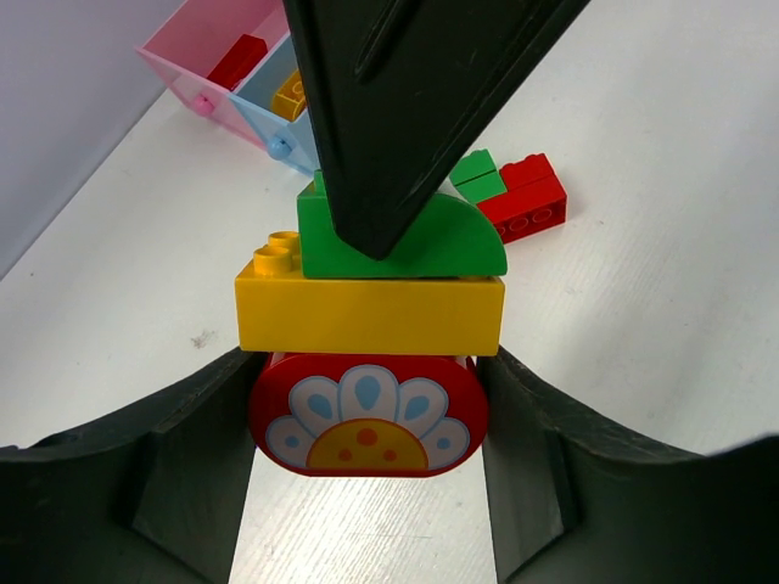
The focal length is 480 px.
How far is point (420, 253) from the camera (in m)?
0.11
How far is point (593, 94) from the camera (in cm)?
35.6
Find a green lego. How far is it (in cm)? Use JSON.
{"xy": [453, 242], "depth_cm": 10.8}
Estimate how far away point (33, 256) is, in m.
0.47
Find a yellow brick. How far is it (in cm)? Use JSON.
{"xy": [290, 313], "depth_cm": 11.3}
